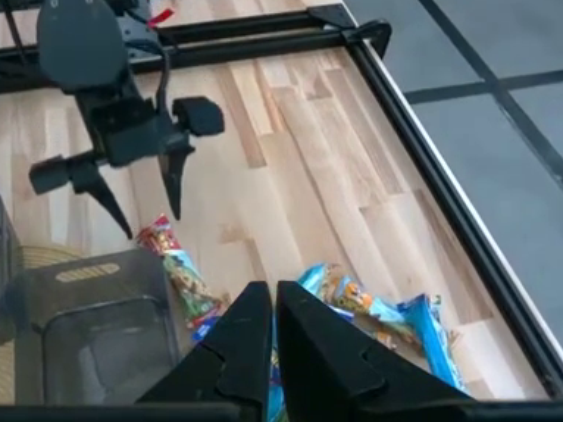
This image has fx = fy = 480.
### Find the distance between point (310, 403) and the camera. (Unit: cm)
The depth is 7.9 centimetres.

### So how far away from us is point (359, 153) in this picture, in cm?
It's about 62.9 centimetres away.

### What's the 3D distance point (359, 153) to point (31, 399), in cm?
Close to 46.1 centimetres.

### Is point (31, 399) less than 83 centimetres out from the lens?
yes

